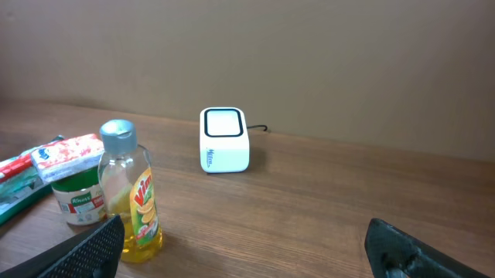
Prompt: To get the bottle at pixel (124, 167) more centred, should the arm rotate the camera a bit left? Answer in JSON.
Response: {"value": "yes"}

Prompt: Is it true that the jar is anywhere but the left half of the image? Answer in JSON.
Response: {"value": "no"}

